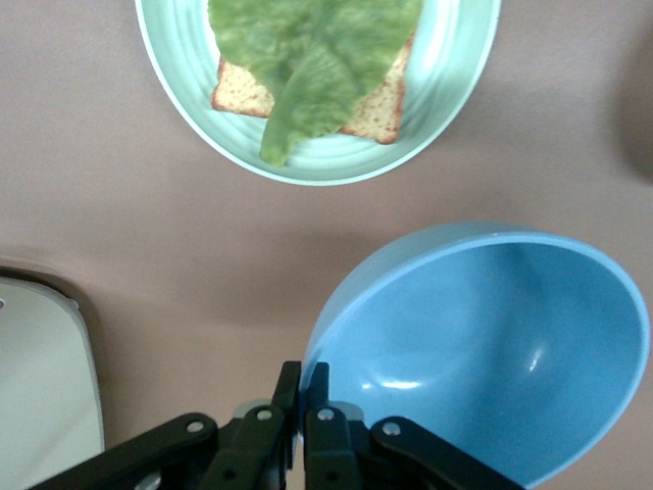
lens-to-point at column 479, row 157 distance: 27.5 cm.
Distance (the point at column 108, row 294, the point at column 199, row 230): 9.8 cm.
the point at column 466, row 349 depth value: 19.9 cm.
straight-line distance the point at column 466, row 349 to the point at column 531, row 329: 3.2 cm.
